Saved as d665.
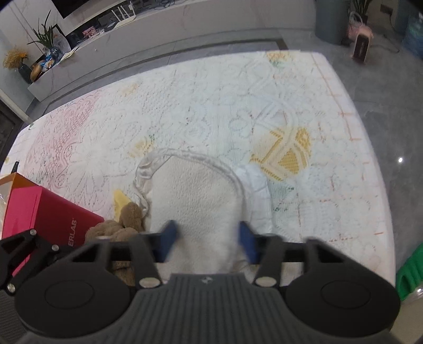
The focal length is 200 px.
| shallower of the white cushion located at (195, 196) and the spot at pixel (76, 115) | The white cushion located at (195, 196). |
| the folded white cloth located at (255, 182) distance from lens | 219 mm. |
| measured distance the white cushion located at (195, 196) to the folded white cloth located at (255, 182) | 86 mm. |
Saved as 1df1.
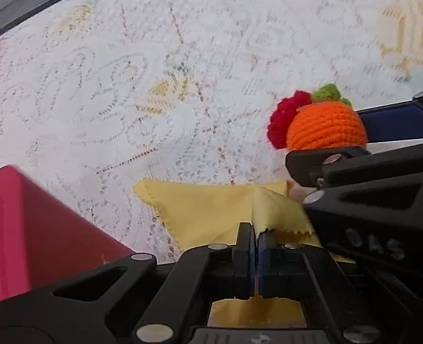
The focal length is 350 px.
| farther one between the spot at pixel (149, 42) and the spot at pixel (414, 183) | The spot at pixel (149, 42). |
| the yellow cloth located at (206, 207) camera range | 208 mm. |
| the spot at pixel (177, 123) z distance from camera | 244 mm. |
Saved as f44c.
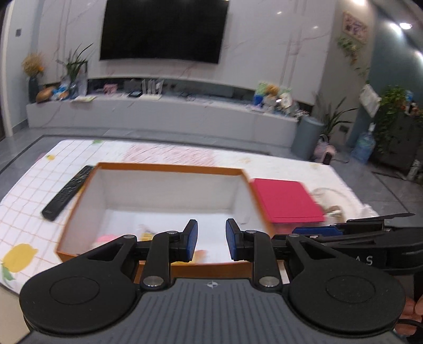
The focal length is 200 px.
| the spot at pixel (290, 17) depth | 1350 mm. |
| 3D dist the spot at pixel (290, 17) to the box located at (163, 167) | 2051 mm. |
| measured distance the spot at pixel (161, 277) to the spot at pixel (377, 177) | 2701 mm. |
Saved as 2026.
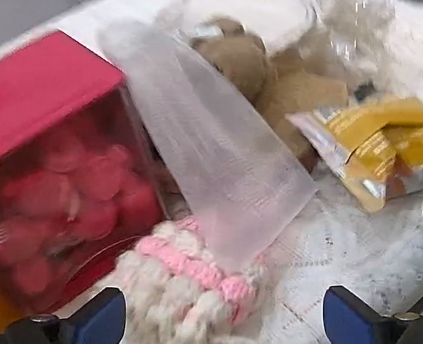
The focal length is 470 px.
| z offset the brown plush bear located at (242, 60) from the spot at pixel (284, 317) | 46 mm. |
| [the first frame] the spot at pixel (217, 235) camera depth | 136 mm. |
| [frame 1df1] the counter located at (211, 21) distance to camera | 285 mm. |
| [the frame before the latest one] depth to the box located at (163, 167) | 371 mm. |
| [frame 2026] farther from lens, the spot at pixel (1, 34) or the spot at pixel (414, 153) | The spot at pixel (1, 34). |
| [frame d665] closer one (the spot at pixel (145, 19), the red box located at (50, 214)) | The red box located at (50, 214). |
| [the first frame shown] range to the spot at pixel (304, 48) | 922 mm. |
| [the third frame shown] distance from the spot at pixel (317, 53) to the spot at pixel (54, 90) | 2900 mm. |
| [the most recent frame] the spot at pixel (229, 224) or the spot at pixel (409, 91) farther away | The spot at pixel (409, 91). |
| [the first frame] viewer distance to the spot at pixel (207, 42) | 1151 mm. |
